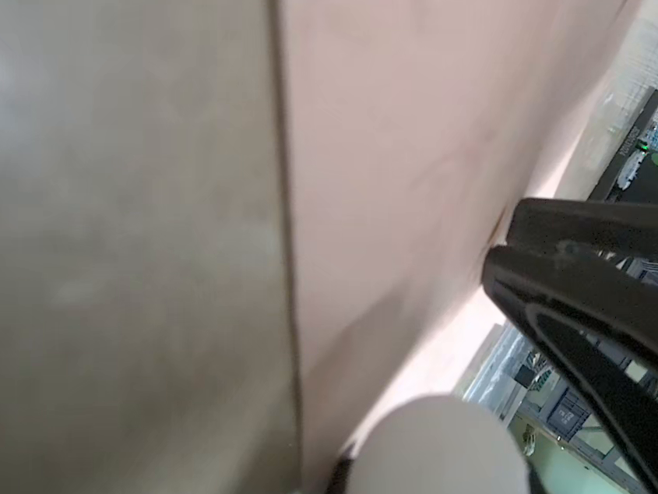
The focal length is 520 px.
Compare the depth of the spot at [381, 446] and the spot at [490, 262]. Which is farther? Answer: the spot at [490, 262]
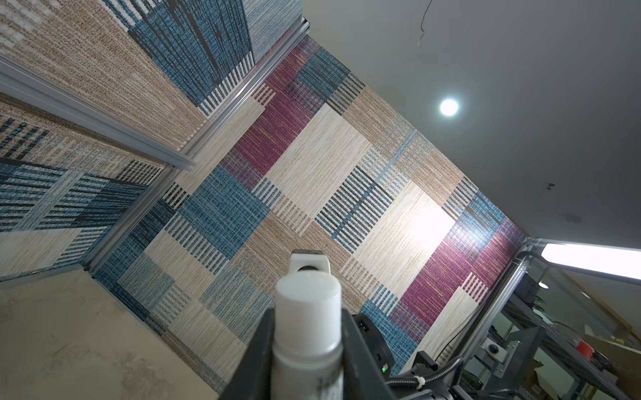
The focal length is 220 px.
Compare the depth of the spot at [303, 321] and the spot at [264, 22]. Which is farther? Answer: the spot at [264, 22]
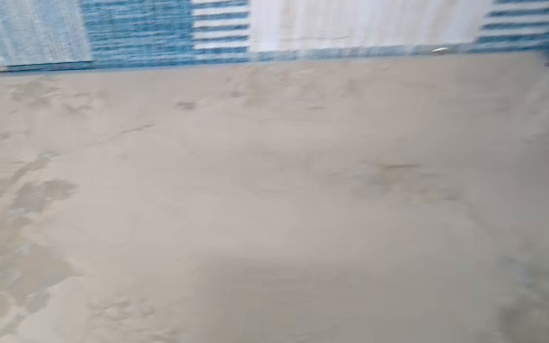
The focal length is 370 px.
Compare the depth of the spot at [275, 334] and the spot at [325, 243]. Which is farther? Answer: the spot at [325, 243]
